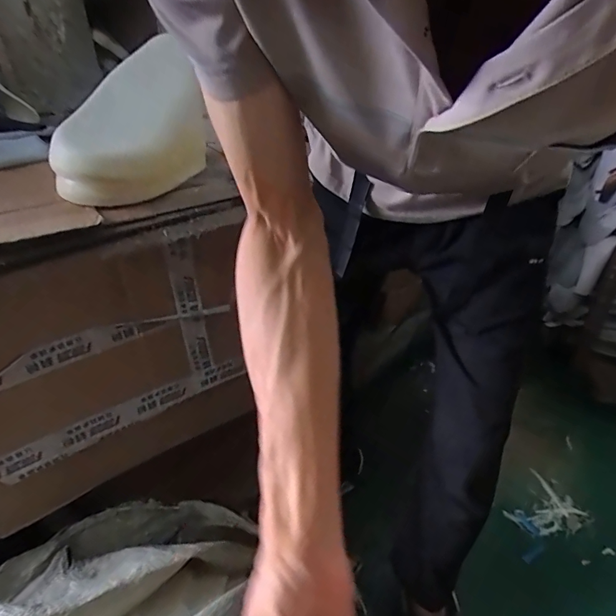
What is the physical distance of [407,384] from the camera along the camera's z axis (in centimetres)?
143.7

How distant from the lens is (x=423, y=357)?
4.764 feet

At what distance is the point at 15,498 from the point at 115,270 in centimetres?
39.7

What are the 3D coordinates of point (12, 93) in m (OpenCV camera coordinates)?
(-0.709, -0.514, 1.019)

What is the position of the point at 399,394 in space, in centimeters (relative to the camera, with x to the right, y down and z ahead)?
(30.5, 28.8, 141.6)

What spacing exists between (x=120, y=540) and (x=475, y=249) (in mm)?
739

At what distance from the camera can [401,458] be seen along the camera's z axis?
1.349 metres

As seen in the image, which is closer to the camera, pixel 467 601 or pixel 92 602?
pixel 92 602

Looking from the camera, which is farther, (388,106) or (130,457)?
(130,457)

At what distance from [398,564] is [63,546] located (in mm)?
637

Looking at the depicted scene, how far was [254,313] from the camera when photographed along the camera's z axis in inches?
13.67

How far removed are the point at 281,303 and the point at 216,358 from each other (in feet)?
1.601

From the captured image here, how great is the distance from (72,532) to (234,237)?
56.7 centimetres

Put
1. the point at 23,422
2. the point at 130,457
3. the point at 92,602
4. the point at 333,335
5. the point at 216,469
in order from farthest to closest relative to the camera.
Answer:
the point at 216,469, the point at 130,457, the point at 23,422, the point at 92,602, the point at 333,335

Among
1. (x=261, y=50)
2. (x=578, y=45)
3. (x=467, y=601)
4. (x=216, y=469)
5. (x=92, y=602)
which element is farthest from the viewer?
(x=216, y=469)

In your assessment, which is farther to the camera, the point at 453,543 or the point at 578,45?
the point at 453,543

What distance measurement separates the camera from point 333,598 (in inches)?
11.25

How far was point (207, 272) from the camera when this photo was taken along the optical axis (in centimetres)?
70.5

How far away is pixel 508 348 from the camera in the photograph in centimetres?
53.0

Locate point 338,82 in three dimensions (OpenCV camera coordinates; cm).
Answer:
(1.9, -14.0, 26.4)

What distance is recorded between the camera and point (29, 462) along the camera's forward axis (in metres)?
0.654

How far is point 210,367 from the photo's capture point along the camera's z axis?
31.18 inches

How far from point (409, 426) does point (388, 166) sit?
117.6 centimetres
